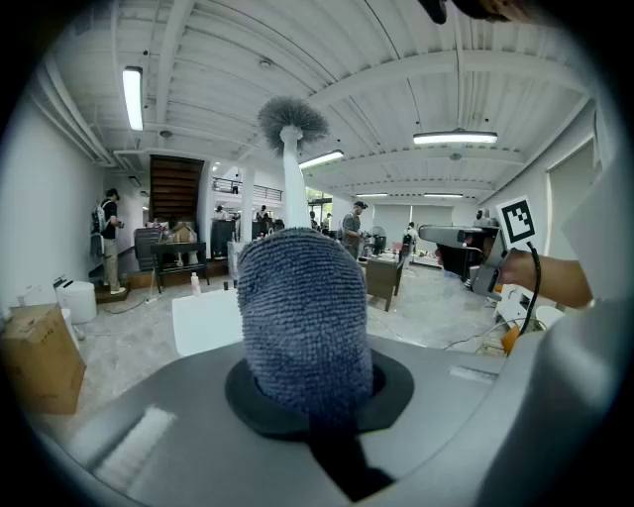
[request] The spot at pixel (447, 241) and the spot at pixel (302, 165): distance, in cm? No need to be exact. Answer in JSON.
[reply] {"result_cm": 324}
